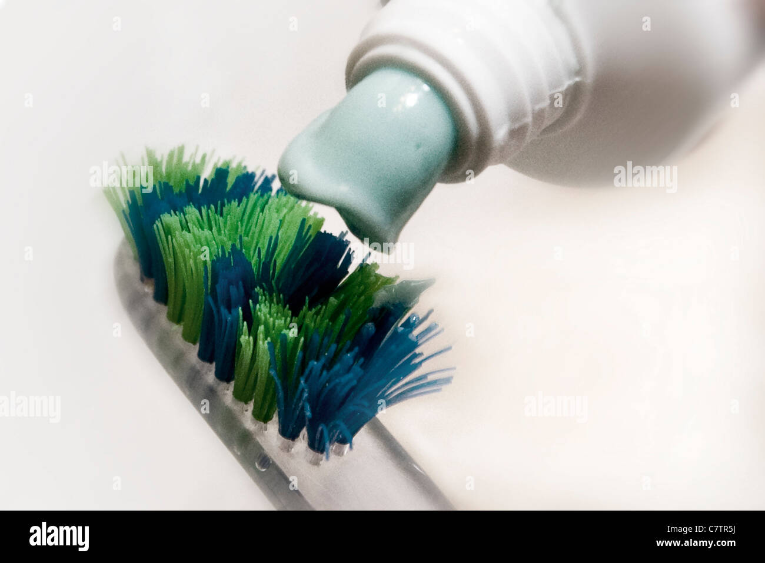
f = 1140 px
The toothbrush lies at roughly 3.6 inches from the camera.
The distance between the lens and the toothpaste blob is 3.2 inches.
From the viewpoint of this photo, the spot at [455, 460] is 4.4 inches away.
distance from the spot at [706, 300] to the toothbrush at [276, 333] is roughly 2.0 inches
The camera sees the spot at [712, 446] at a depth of 4.6 inches.
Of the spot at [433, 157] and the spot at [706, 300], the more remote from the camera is the spot at [706, 300].
